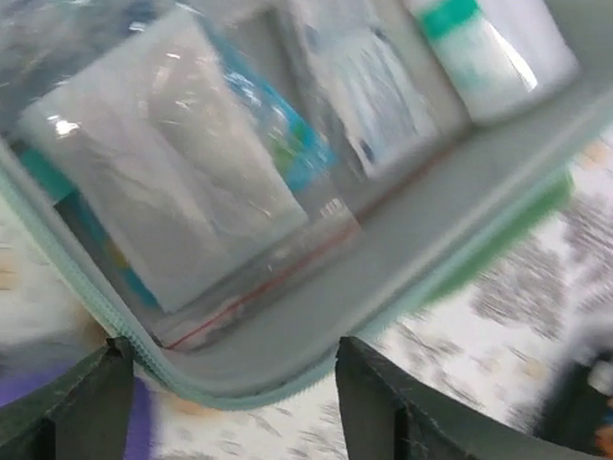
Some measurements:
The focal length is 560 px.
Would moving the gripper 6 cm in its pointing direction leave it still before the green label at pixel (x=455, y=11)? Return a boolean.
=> true
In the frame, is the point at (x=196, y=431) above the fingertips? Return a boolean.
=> False.
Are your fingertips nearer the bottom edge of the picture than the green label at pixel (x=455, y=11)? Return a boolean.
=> True.
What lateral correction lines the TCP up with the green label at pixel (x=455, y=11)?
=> About 3.6 in right, I think.
